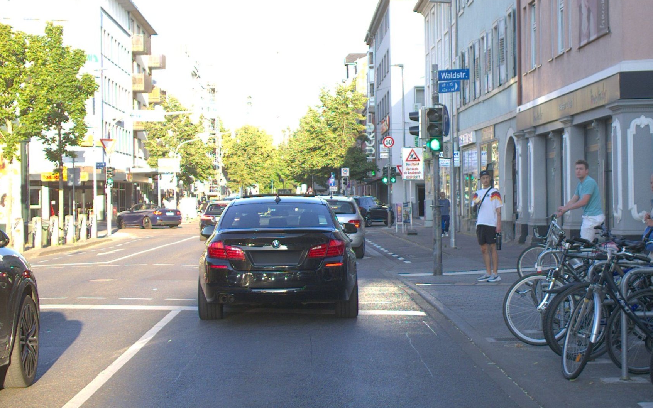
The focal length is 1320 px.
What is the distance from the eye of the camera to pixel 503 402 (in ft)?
31.5

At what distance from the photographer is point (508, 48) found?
43791 millimetres

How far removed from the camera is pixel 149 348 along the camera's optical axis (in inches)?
508

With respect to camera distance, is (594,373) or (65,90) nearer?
(594,373)

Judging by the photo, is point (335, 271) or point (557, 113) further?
point (557, 113)

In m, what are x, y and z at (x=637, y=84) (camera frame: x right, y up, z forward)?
(6.10, 2.33, 25.92)

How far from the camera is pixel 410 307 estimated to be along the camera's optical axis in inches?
673

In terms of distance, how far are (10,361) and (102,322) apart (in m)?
6.12

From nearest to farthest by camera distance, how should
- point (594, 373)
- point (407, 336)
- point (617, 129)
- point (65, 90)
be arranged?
point (594, 373) → point (407, 336) → point (617, 129) → point (65, 90)

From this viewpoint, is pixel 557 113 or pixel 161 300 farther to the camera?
pixel 557 113

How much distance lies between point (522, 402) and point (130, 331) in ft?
20.2

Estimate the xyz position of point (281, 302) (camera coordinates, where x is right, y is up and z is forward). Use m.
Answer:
(-0.49, -1.08, 14.56)

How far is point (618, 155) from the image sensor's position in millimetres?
28869

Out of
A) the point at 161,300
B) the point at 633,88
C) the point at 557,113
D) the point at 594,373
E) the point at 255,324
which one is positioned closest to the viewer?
the point at 594,373

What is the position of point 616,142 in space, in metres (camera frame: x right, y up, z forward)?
(6.34, 1.33, 28.85)

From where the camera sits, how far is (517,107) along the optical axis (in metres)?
41.4

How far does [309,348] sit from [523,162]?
2962 cm

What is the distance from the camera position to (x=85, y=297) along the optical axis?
1944 centimetres

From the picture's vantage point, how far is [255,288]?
14.5 m

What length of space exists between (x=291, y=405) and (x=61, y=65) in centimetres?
3585

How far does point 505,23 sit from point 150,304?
2825cm

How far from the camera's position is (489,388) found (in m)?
10.2

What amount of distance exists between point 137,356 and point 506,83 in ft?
108
